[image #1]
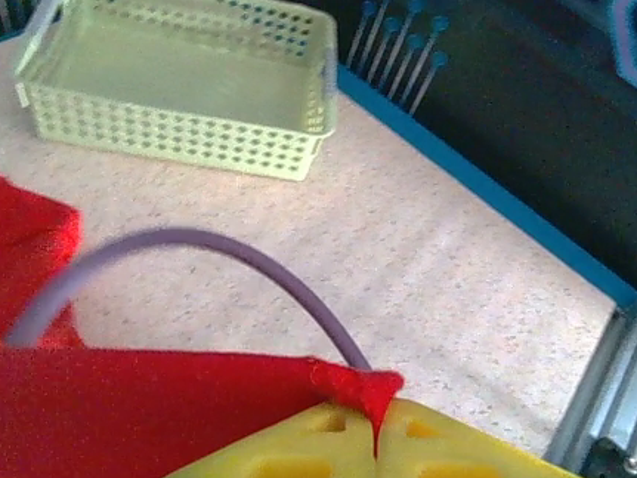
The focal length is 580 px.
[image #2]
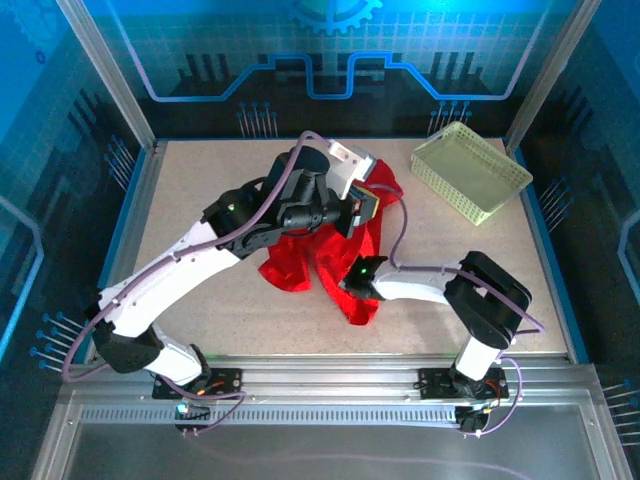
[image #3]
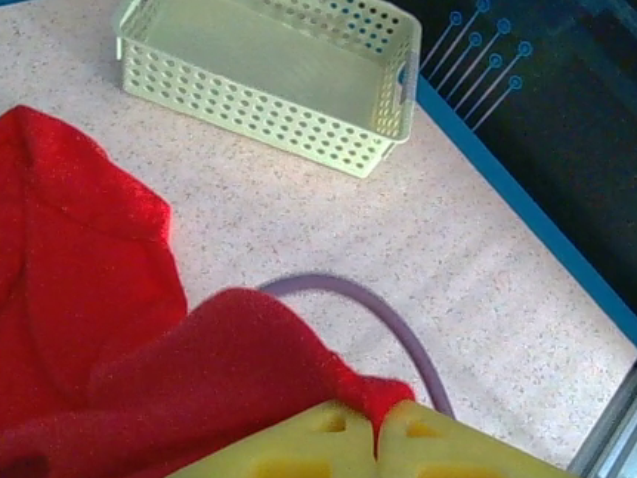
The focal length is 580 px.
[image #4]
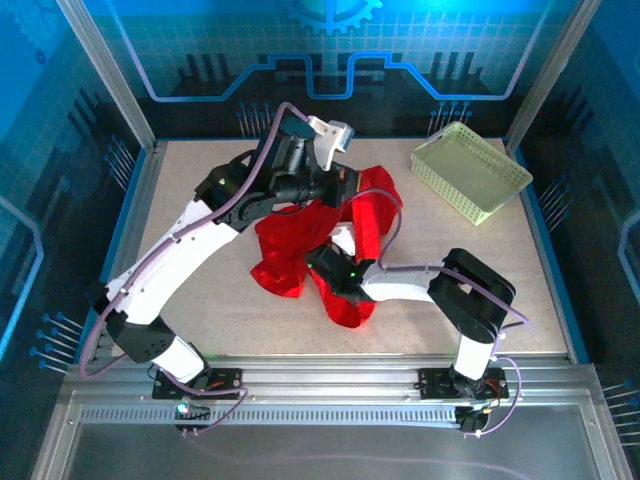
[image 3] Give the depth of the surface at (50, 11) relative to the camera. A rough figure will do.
It's 600 millimeters away.
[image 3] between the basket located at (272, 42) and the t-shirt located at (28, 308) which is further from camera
The basket is further away.
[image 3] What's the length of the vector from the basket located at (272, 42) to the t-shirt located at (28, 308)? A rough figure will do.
It comes to 409 millimeters.
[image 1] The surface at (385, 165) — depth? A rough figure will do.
The depth is 678 millimeters.
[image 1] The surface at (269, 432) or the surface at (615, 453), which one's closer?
Should be the surface at (269, 432).
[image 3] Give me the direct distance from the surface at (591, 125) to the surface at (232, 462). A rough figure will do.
Around 657 millimeters.
